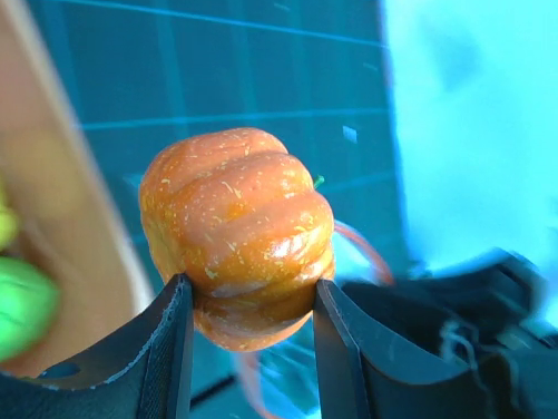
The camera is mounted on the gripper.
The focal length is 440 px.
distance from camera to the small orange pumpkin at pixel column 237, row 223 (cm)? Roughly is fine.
13 centimeters
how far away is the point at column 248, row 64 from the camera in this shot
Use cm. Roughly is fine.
53 centimeters
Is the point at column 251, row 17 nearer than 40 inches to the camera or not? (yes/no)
yes
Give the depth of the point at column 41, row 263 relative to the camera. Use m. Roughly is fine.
0.29 meters
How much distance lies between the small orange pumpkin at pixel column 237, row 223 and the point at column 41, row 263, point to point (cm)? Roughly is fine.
22 centimeters
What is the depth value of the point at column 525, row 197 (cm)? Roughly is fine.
73 centimeters
